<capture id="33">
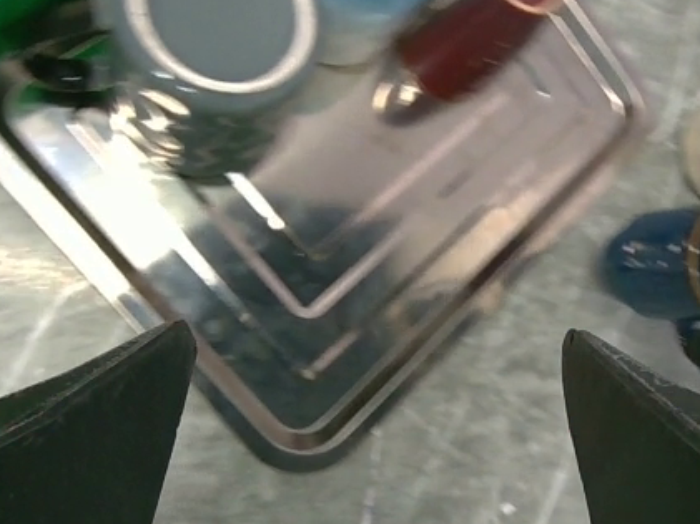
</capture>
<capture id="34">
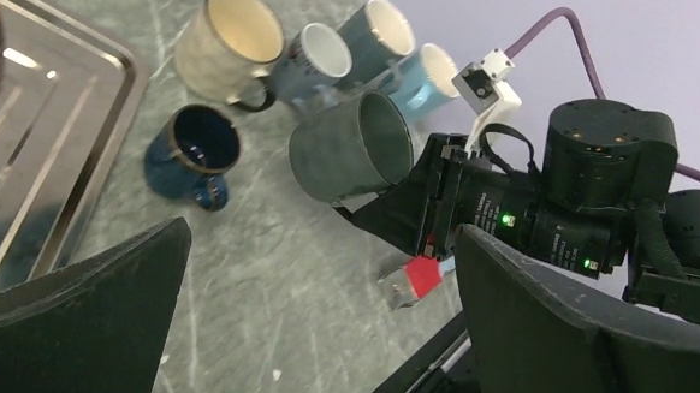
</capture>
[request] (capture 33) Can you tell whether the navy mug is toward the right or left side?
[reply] right
